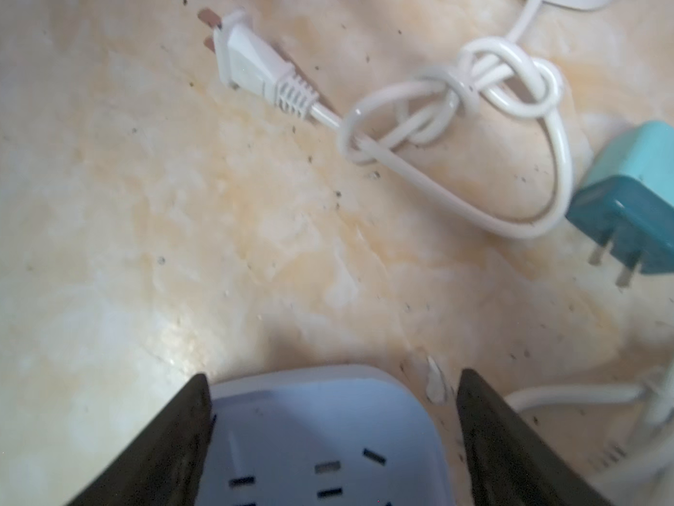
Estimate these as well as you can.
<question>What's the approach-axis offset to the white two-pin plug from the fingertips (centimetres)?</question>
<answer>8 centimetres.</answer>
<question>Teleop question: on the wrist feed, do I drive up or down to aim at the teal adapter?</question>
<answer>Up.</answer>
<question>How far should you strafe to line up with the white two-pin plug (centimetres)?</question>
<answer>Left 3 centimetres.</answer>
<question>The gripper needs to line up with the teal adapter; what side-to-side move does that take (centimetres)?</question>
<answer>Right 12 centimetres.</answer>
